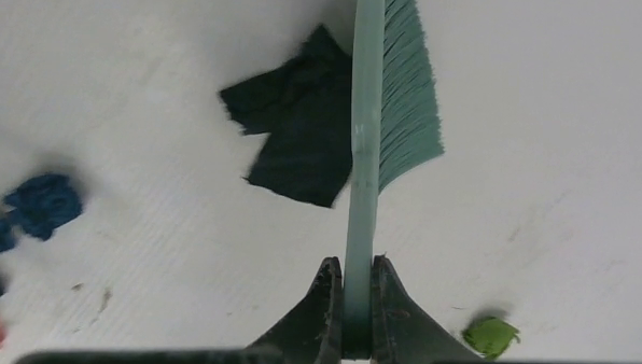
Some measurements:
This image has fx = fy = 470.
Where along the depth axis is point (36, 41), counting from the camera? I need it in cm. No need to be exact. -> about 23 cm
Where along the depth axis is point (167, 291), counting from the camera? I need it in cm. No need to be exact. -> about 28 cm
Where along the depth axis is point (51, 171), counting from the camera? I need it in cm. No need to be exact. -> about 25 cm
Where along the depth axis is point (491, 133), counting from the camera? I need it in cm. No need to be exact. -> about 29 cm
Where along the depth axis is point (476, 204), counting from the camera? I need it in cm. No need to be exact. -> about 30 cm
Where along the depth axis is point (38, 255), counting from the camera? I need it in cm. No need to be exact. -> about 26 cm
